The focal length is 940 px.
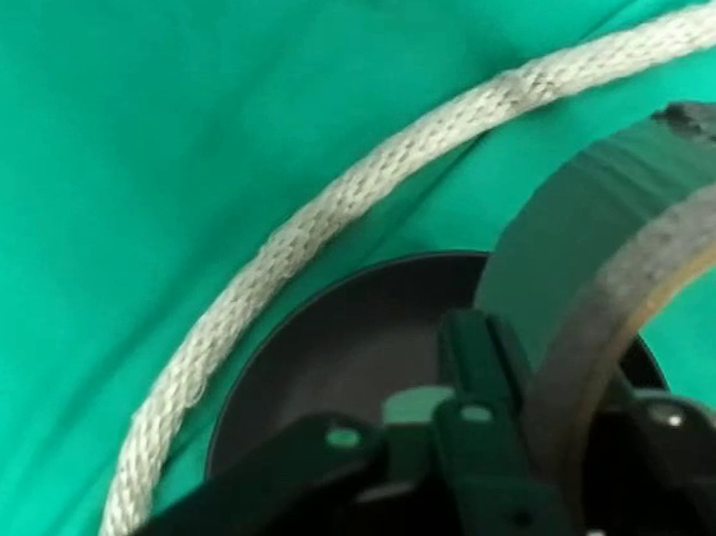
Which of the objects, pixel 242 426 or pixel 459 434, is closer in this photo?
pixel 459 434

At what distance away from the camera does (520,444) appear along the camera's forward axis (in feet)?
0.40

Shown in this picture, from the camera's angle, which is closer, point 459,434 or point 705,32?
point 459,434

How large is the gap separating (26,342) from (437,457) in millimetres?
265

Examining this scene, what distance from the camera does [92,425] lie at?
0.36 m

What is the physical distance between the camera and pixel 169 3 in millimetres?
339

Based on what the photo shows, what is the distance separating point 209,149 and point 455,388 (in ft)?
0.74

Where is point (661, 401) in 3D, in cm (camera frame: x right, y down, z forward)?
(4.2, 1.9, 13.2)

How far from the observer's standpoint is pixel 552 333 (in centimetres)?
13.2

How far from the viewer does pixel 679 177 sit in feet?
0.43

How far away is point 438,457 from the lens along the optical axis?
0.12m

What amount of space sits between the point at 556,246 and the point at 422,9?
22.7 cm

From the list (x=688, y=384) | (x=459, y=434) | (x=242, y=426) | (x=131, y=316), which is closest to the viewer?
(x=459, y=434)

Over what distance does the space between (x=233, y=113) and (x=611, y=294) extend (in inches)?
9.56

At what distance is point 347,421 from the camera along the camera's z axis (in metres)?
0.12

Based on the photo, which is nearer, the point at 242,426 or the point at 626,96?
the point at 242,426

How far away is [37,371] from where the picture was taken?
351 mm

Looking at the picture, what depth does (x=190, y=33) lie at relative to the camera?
0.34 meters

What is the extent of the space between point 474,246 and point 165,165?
0.403ft

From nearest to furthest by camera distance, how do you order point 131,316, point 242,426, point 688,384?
point 242,426 → point 131,316 → point 688,384

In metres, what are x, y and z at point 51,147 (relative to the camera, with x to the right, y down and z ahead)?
(-0.111, -0.044, 0.339)

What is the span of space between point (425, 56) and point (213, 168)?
0.09 metres

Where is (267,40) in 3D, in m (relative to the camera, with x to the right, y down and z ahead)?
(-0.034, -0.085, 0.346)
